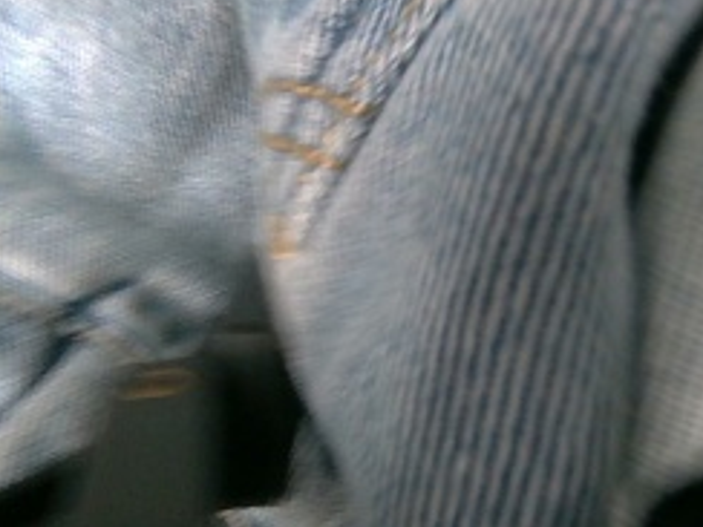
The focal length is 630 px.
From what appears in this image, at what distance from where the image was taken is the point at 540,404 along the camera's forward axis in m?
0.067

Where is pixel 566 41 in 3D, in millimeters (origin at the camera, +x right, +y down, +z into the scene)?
(23, -24, 65)

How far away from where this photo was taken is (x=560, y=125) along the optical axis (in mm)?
66

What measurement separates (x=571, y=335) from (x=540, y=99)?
26mm

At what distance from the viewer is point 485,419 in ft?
0.225

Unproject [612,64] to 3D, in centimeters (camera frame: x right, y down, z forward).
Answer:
(2.7, -2.1, 6.4)

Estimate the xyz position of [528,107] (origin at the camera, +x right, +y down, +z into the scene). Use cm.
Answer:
(1.9, -1.7, 6.7)

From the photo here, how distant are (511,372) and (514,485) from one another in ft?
0.041

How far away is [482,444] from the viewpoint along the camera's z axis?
0.225ft

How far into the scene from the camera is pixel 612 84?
0.064 meters

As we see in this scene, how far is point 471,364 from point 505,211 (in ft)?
0.058

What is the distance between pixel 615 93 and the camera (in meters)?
0.064

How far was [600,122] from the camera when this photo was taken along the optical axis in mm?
65

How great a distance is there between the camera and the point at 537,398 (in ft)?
0.219

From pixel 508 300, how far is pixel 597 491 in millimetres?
23

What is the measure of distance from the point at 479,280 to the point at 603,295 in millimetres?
13

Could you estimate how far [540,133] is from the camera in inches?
2.62
